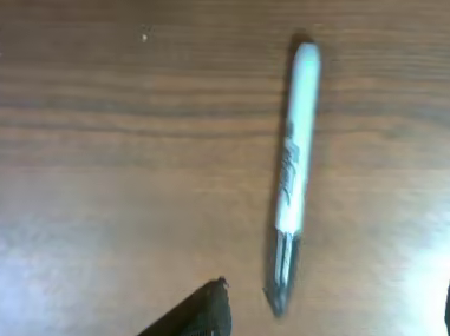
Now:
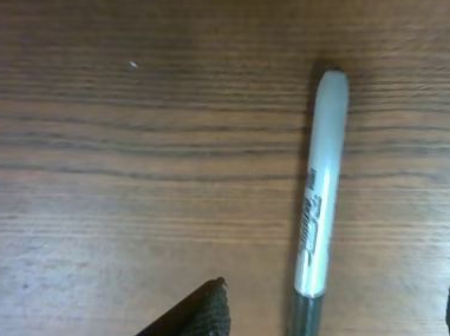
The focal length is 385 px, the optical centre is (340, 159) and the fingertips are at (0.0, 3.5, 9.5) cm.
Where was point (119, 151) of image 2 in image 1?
[127, 112]
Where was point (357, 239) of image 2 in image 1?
[326, 187]
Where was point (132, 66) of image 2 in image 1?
[144, 39]
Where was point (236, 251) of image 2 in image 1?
[227, 199]
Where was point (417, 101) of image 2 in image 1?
[374, 70]
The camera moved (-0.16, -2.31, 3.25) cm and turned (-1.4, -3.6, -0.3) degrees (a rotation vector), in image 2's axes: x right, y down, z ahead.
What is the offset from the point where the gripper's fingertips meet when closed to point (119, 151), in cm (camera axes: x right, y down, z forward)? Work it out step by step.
Match in image 1: (127, 112)
Lens distortion: small
Corrected for the turn = (127, 112) rotated by (1.4, 3.6, 0.3) degrees = (157, 103)
Parallax in y = 103 - 151 = -48 px
Pixels from centre = 103 - 159 = -56 px
Depth = (focal length × move down - pixels from centre × move ahead) / parallax = (385 × (-2.31) - (-56) × 3.25) / (-48) = (-889.35 - (-182)) / (-48) = -707.35 / (-48) = 14.7 cm
Right of the camera = (x - centre x) × depth / focal length = (119 - 340) × 14.7 / 385 = -8.4 cm
Down from the camera = (y - centre y) × depth / focal length = (151 - 159) × 14.7 / 385 = -0.3 cm
From the fingertips = (right, down, depth) - fingertips = (-8.4, -0.3, 14.7) - (0.0, 3.5, 9.5) = (-8.4, -3.8, 5.2) cm
Would closing now pinch that exact spot? no
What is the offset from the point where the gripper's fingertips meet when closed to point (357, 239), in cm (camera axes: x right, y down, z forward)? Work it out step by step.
Match in image 1: (326, 187)
Lens distortion: small
Corrected for the turn = (326, 187) rotated by (1.4, 3.6, 0.3) degrees = (350, 178)
Parallax in y = 178 - 239 = -61 px
Pixels from centre = 178 - 159 = 19 px
Depth = (focal length × move down - pixels from centre × move ahead) / parallax = (385 × (-2.31) - 19 × 3.25) / (-61) = (-889.35 - 61.75) / (-61) = -951.1 / (-61) = 15.6 cm
Right of the camera = (x - centre x) × depth / focal length = (357 - 340) × 15.6 / 385 = 0.7 cm
Down from the camera = (y - centre y) × depth / focal length = (239 - 159) × 15.6 / 385 = 3.2 cm
From the fingertips = (right, down, depth) - fingertips = (0.7, 3.2, 15.6) - (0.0, 3.5, 9.5) = (0.7, -0.3, 6.1) cm
Would closing now pinch that exact spot? no
